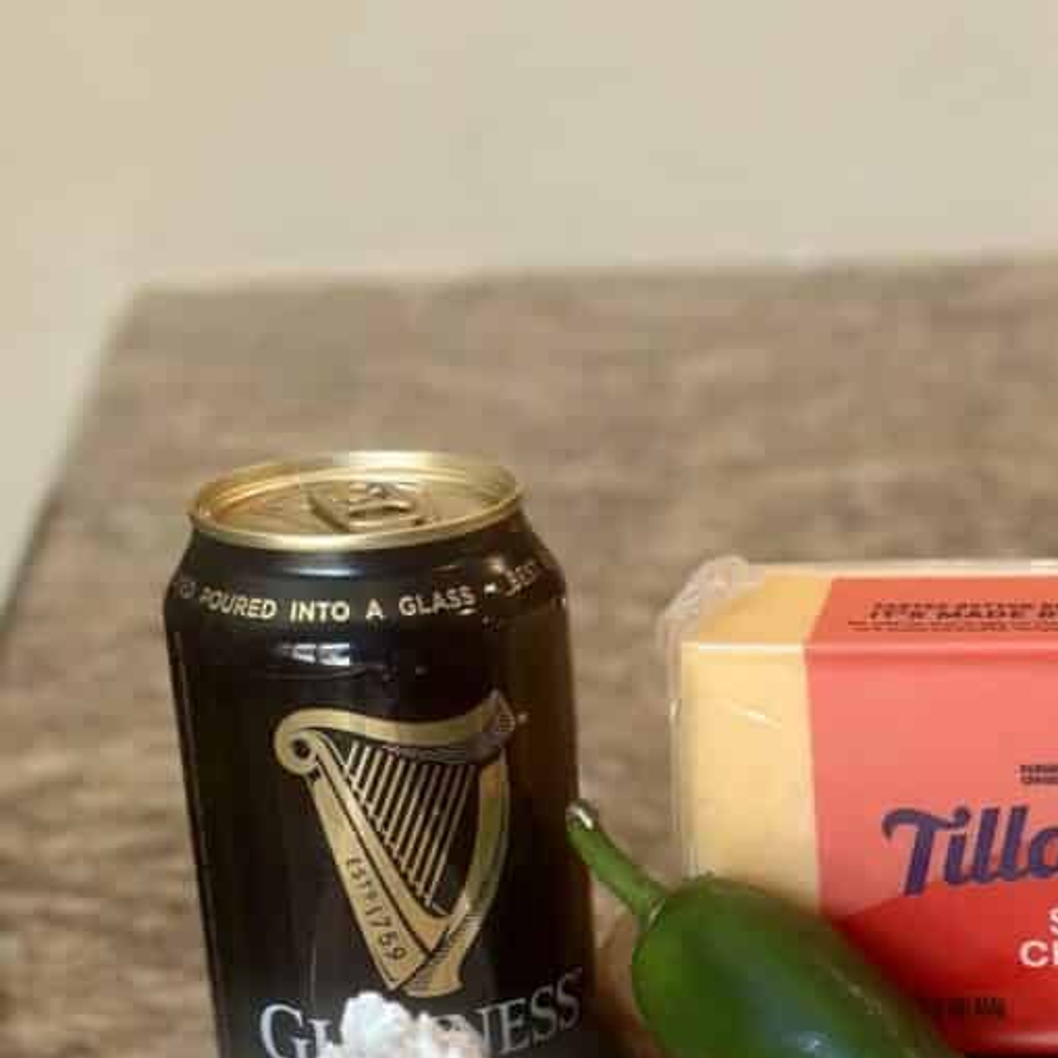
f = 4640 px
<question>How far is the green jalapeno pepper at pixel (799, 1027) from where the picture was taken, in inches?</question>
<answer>The camera is 29.8 in from the green jalapeno pepper at pixel (799, 1027).</answer>
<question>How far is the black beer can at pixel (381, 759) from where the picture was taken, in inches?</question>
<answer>The camera is 29.7 in from the black beer can at pixel (381, 759).</answer>
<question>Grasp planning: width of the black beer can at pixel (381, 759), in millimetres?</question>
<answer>roughly 65 mm</answer>
